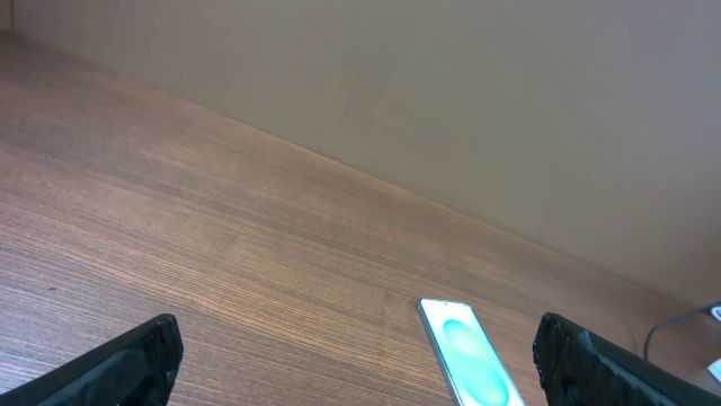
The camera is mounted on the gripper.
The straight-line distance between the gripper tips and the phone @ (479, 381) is 291 millimetres.
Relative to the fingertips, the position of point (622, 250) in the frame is higher.
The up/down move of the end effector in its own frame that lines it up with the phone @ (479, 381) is 220 millimetres down.
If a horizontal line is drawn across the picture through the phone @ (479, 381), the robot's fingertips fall above it.
